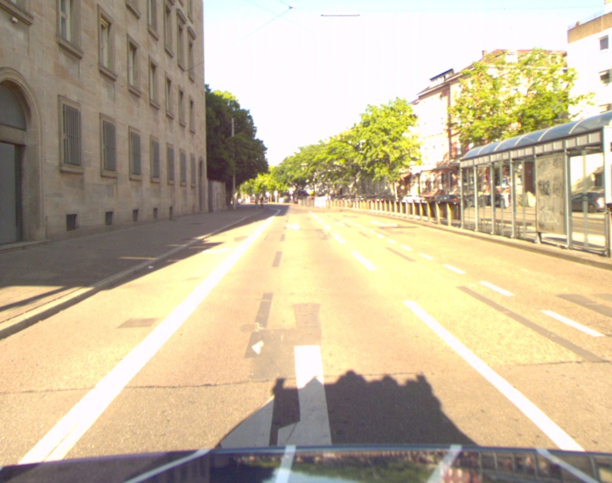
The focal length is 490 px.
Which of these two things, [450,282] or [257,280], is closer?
[450,282]

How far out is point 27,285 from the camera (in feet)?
29.1

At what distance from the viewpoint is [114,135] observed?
19.6 m

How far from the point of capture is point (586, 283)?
8442mm

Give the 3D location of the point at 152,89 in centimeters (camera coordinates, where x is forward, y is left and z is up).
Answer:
(2596, 849, 836)

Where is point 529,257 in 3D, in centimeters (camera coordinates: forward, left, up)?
(1161, -516, -34)

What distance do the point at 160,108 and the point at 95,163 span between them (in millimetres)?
9507

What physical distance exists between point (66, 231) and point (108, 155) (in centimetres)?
435

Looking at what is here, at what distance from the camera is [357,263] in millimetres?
11762

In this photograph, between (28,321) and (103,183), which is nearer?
(28,321)

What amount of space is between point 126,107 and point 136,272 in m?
13.1

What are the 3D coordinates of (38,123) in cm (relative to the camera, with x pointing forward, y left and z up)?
(1368, 778, 345)

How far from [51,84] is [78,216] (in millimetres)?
4451

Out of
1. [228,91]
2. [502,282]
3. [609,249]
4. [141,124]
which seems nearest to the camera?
[502,282]

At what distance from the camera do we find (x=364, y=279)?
378 inches

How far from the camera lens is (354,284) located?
29.8 ft

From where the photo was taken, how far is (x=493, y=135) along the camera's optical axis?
144ft

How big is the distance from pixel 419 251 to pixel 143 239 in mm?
9728

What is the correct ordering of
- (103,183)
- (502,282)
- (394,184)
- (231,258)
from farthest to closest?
(394,184) > (103,183) > (231,258) > (502,282)

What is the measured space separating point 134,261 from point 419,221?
15.2 meters

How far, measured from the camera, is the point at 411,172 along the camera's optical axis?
73024 mm

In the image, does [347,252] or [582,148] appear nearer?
[582,148]

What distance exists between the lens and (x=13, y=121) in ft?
42.5
